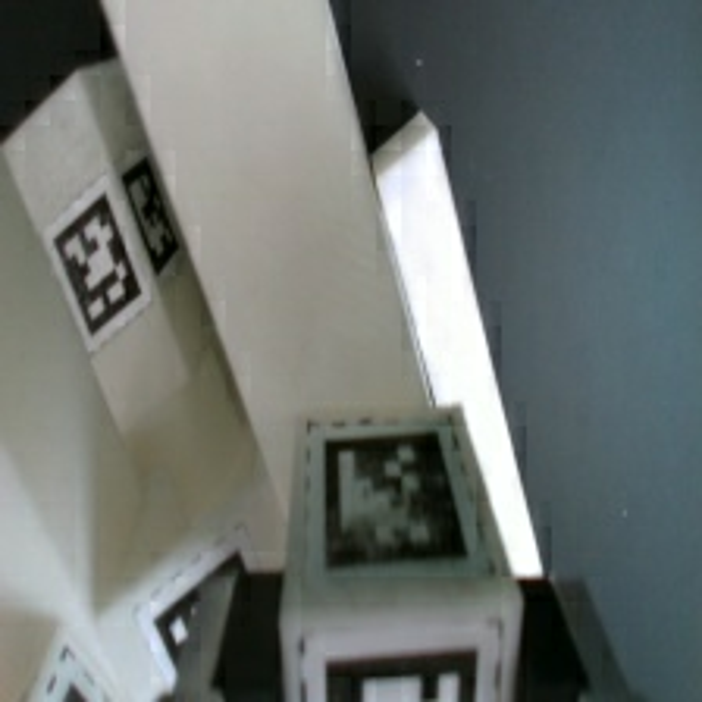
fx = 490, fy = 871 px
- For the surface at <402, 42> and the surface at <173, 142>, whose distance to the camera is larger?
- The surface at <402, 42> is the farther one.
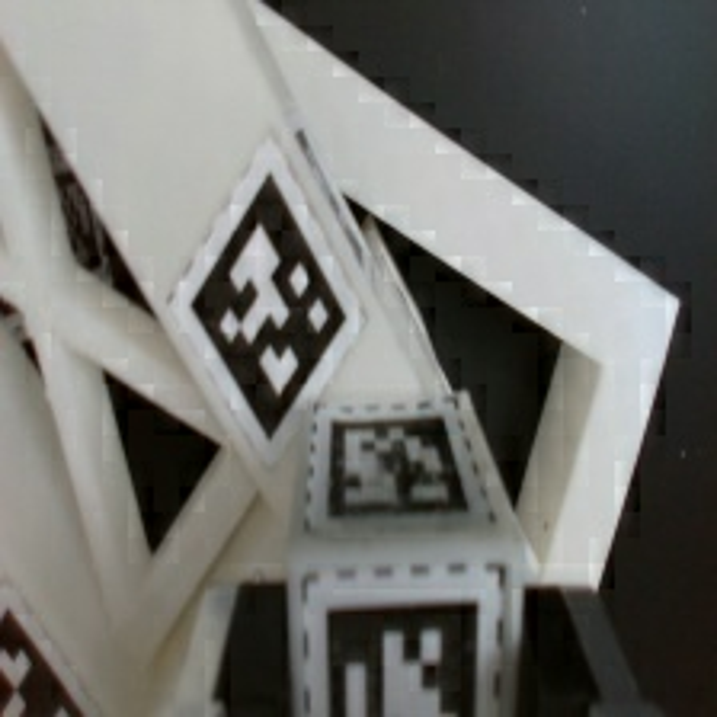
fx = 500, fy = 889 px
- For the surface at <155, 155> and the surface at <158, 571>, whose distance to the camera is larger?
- The surface at <158, 571> is the farther one.
